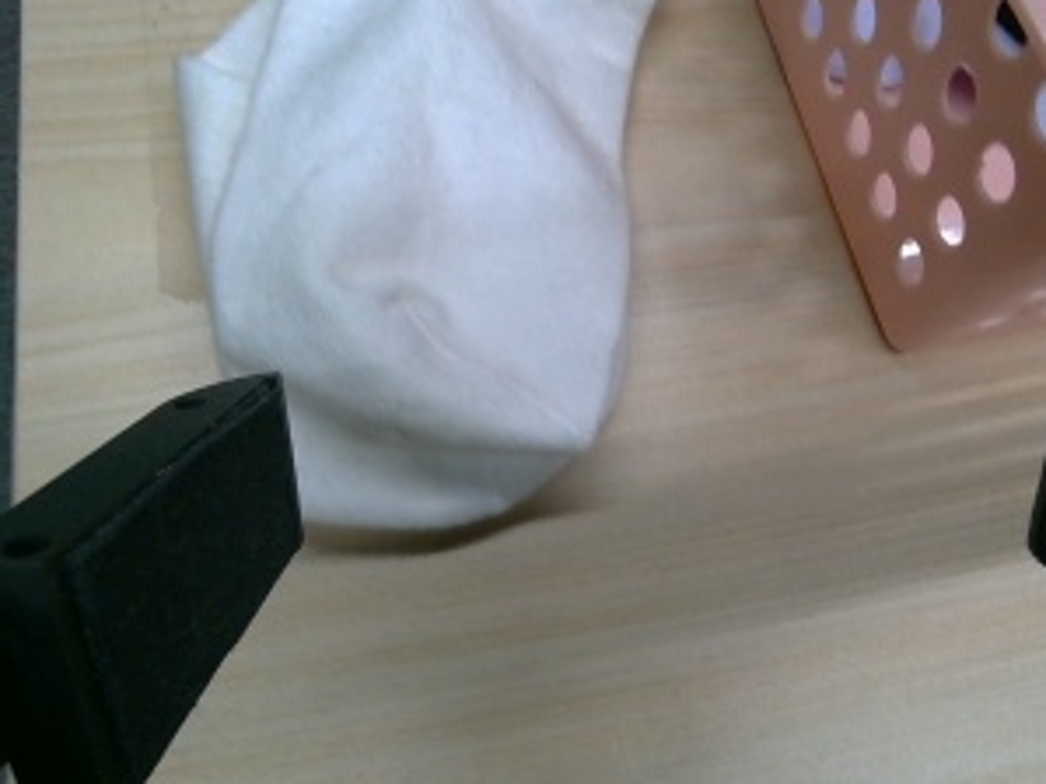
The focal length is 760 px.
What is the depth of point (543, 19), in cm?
17.7
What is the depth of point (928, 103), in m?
0.13
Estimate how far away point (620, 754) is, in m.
0.14
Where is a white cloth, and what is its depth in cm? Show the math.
Location: (404, 110)
Opposite edges: (204, 255), (627, 255)
Span in the image = 627 - 204 = 423 px
Physical span ≈ 8.3 cm
Depth = focal length × physical span / span in the image = 760 × 8.3 / 423 = 14.9 cm
